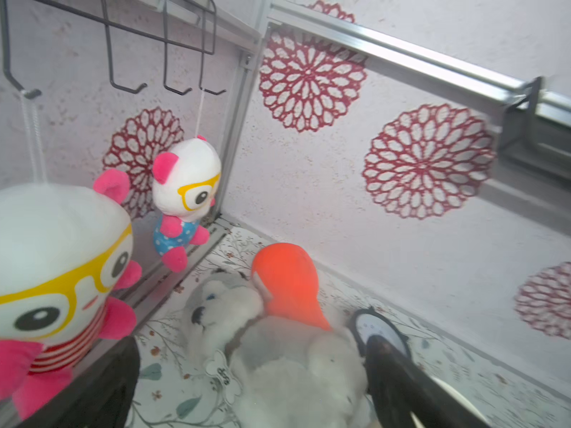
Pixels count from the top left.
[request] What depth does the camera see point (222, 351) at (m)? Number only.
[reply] 0.257
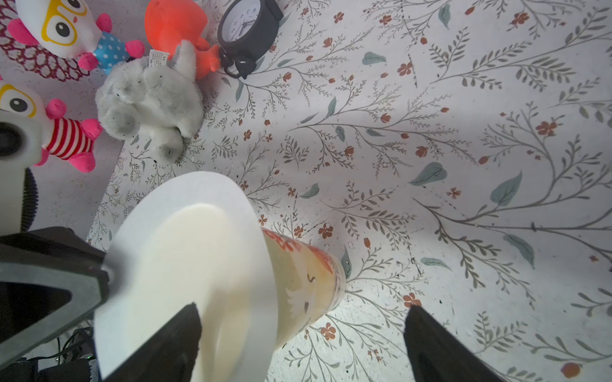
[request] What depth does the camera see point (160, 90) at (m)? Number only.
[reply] 0.359
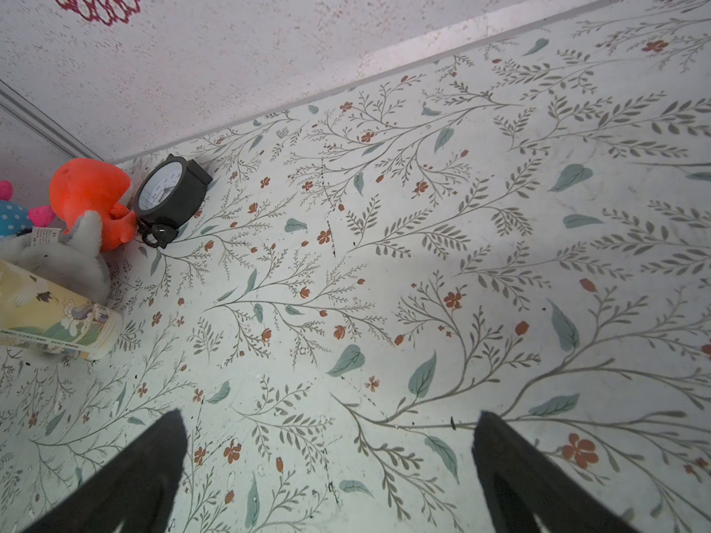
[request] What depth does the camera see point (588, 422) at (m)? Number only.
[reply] 0.187
